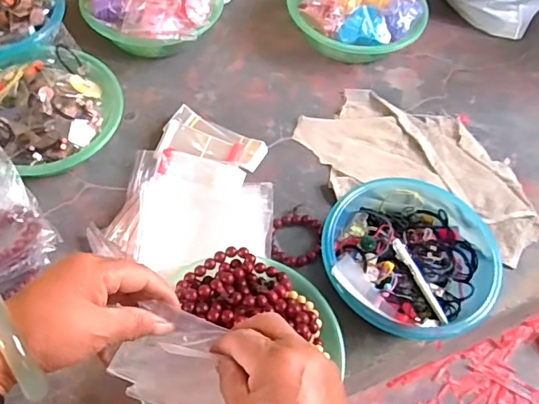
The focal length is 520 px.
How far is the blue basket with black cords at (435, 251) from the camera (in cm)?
71.0
